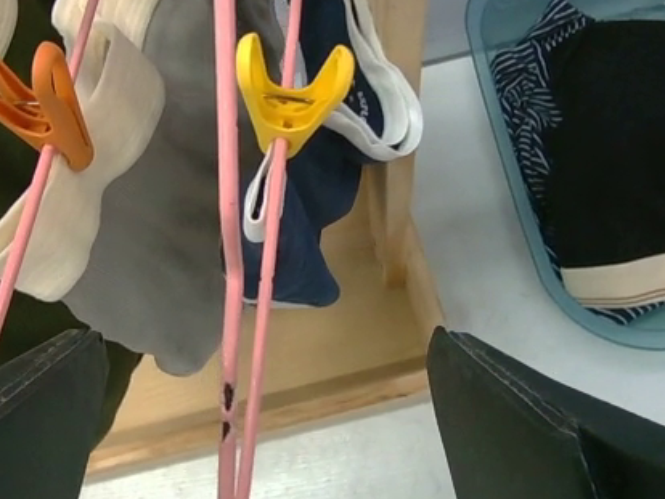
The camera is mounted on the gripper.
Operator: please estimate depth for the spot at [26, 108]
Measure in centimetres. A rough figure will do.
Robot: 19 centimetres.
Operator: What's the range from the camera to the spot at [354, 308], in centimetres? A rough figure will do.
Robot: 54 centimetres.
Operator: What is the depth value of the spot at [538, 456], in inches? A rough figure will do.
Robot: 4 inches.
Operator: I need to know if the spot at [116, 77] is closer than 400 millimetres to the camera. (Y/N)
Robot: Y.
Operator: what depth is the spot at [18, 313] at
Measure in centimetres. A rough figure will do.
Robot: 27 centimetres.
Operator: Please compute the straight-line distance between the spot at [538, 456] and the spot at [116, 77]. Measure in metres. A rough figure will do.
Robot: 0.20 metres.
